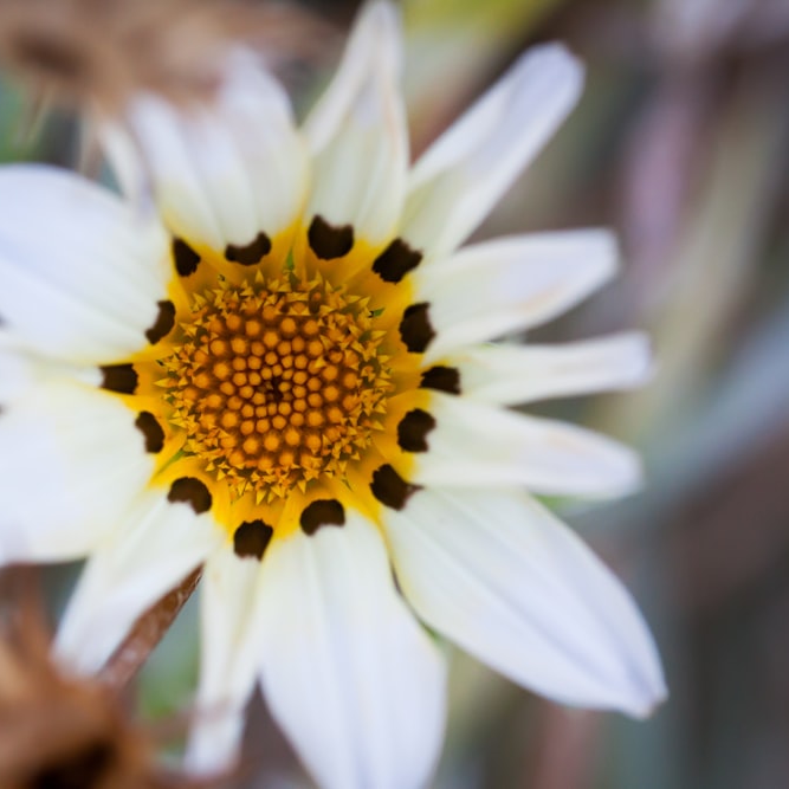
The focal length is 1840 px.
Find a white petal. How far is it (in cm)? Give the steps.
Position in the image: (524, 597)
Opposite edges: (389, 510), (664, 697)
Size in pixels = sqrt((664 - 389)^2 + (697 - 510)^2) = 333 px
True size ≈ 2.6 cm
Depth = focal length * true size / size in pixels = 1840 * 2.6 / 333 = 14.4 cm
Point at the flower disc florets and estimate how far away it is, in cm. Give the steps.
Position in the image: (278, 381)
Opposite edges: (186, 445), (370, 317)
Size in pixels = sqrt((370 - 186)^2 + (445 - 317)^2) = 224 px
True size ≈ 1.9 cm
Depth = focal length * true size / size in pixels = 1840 * 1.9 / 224 = 15.6 cm
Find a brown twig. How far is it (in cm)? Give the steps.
Position in the image: (148, 633)
Opposite edges: (107, 684), (200, 568)
Size in pixels = sqrt((200 - 107)^2 + (684 - 568)^2) = 149 px
True size ≈ 1.1 cm
Depth = focal length * true size / size in pixels = 1840 * 1.1 / 149 = 13.6 cm
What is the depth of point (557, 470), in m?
0.138
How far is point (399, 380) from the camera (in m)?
0.157
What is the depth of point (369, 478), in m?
0.157
